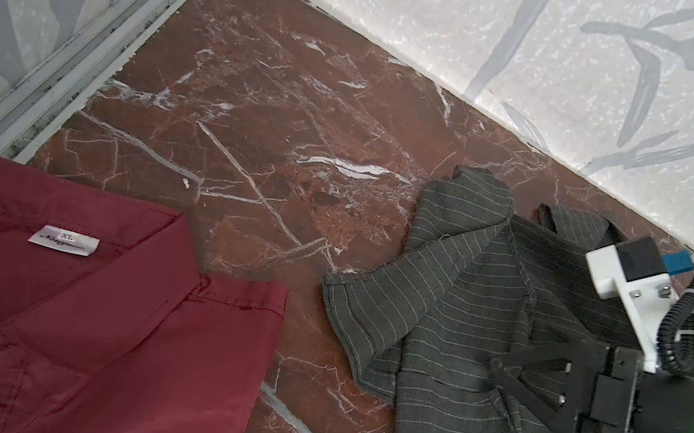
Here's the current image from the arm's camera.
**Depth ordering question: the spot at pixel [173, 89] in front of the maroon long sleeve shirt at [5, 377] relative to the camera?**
No

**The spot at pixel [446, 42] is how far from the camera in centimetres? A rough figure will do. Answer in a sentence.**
The range from the camera to the spot at pixel [446, 42] is 55 centimeters.

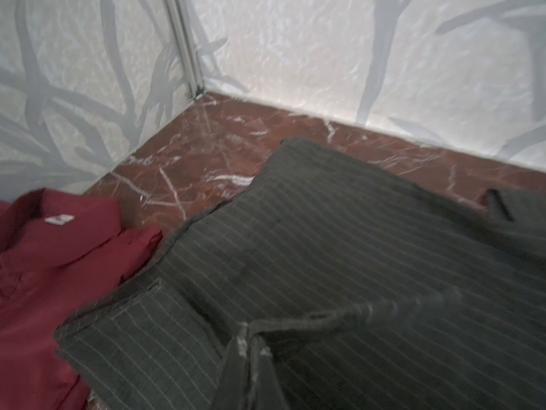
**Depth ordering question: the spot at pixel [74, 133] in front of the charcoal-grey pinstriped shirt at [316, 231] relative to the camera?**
No

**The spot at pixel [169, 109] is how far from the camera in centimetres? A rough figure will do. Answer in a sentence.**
The range from the camera to the spot at pixel [169, 109] is 53 centimeters.

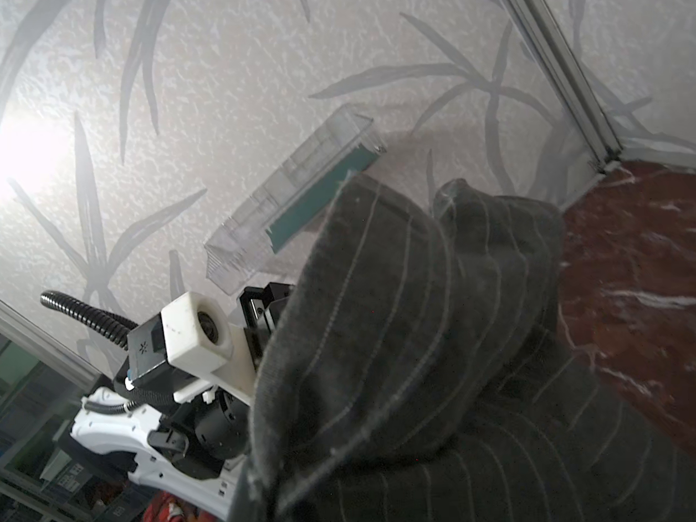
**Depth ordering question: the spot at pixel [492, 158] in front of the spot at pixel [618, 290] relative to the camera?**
No

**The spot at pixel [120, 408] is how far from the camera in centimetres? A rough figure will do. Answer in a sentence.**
The range from the camera to the spot at pixel [120, 408] is 38 centimeters.

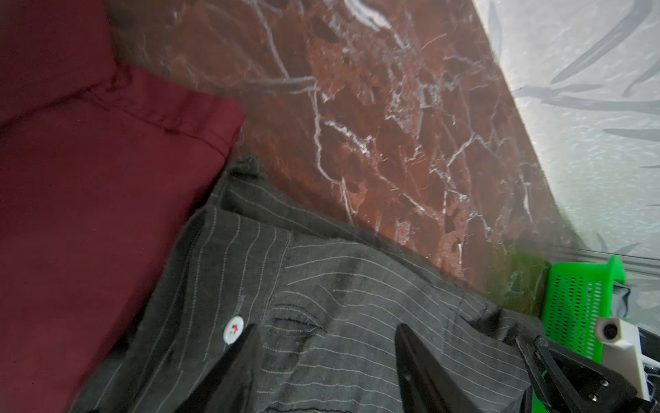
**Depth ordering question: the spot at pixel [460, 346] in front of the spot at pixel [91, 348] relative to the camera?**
No

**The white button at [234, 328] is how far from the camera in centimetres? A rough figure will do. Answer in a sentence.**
The range from the camera to the white button at [234, 328] is 11 centimeters.

